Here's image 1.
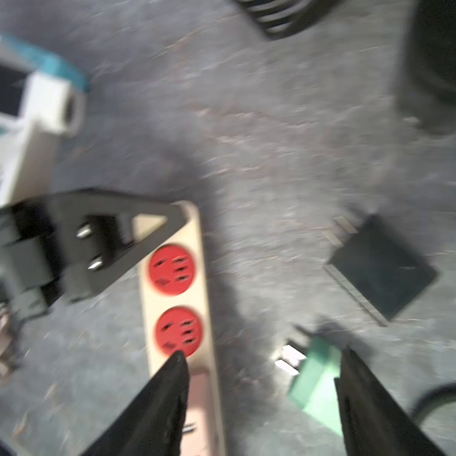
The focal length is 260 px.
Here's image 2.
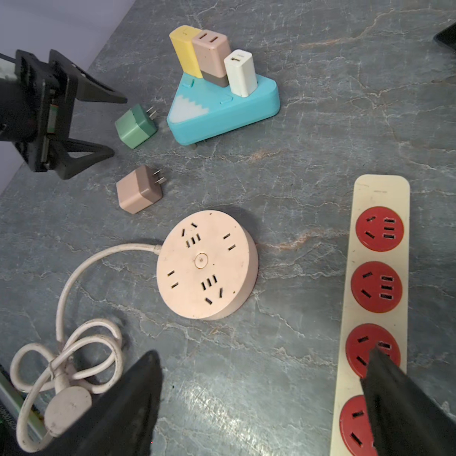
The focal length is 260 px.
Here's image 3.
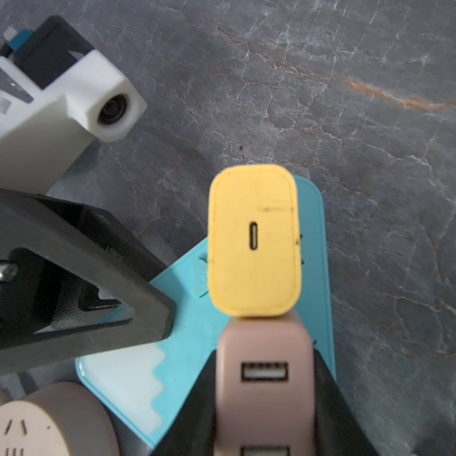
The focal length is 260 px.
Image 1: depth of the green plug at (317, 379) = 0.17 metres
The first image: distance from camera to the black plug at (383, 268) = 0.16 metres
